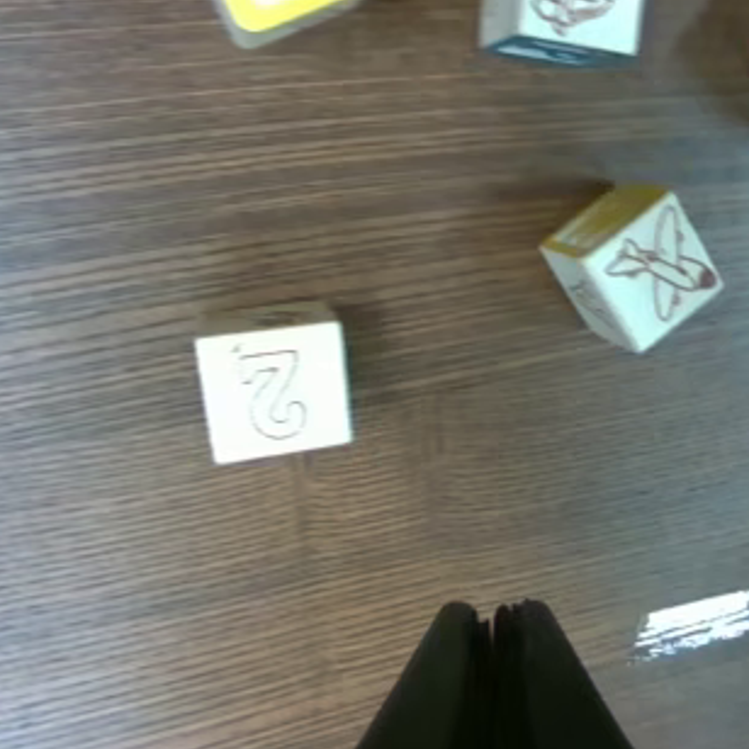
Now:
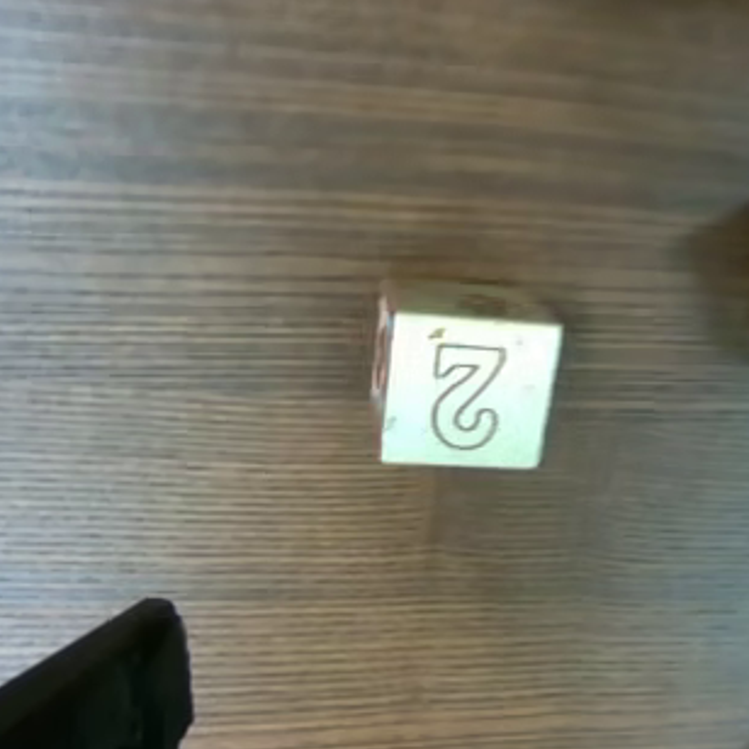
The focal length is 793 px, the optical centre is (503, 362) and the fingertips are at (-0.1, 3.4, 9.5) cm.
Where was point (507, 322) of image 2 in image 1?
[293, 327]
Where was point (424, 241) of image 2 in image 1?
[227, 278]
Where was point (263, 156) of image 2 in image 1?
[70, 235]
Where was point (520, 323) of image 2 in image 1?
[304, 326]
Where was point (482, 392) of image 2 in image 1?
[287, 388]
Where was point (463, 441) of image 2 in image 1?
[281, 432]
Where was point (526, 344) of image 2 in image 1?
[313, 341]
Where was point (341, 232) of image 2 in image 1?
[153, 284]
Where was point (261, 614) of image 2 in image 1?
[167, 625]
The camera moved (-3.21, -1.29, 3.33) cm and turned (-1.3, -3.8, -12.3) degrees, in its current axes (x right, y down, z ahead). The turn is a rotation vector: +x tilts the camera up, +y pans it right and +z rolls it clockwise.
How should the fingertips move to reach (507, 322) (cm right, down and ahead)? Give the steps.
In image 1: (293, 327)
Lens distortion: small
Corrected for the turn = (293, 327) rotated by (1.3, 3.8, 12.3) degrees = (362, 272)
Disparity in x = 362 - 507 = -145 px
Pixels from centre = 362 - 503 = -141 px
Depth = (focal length * move right - pixels from centre * move ahead) / disparity = (793 * (-3.21) - (-141) * 3.33) / (-145) = (-2545.53 - (-469.53)) / (-145) = -2076 / (-145) = 14.3 cm
Right of the camera = (x - centre x) * depth / focal length = (507 - 503) * 14.3 / 793 = 0.1 cm
Down from the camera = (y - centre y) * depth / focal length = (322 - 362) * 14.3 / 793 = -0.7 cm
Offset = (right, down, depth) - fingertips = (0.1, -0.7, 14.3) - (-0.1, 3.4, 9.5) = (0.2, -4.1, 4.8) cm
Would the fingertips close on that exact spot? no
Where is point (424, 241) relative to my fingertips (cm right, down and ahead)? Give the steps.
In image 1: (227, 278)
Lens distortion: small
Corrected for the turn = (227, 278) rotated by (1.3, 3.8, 12.3) degrees = (309, 211)
Disparity in x = 309 - 424 = -115 px
Pixels from centre = 309 - 503 = -194 px
Depth = (focal length * move right - pixels from centre * move ahead) / disparity = (793 * (-3.21) - (-194) * 3.33) / (-115) = (-2545.53 - (-646.02)) / (-115) = -1899.51 / (-115) = 16.5 cm
Right of the camera = (x - centre x) * depth / focal length = (424 - 503) * 16.5 / 793 = -1.6 cm
Down from the camera = (y - centre y) * depth / focal length = (241 - 362) * 16.5 / 793 = -2.5 cm
Offset = (right, down, depth) - fingertips = (-1.6, -2.5, 16.5) - (-0.1, 3.4, 9.5) = (-1.5, -5.9, 7.0) cm
Would the fingertips close on that exact spot? no
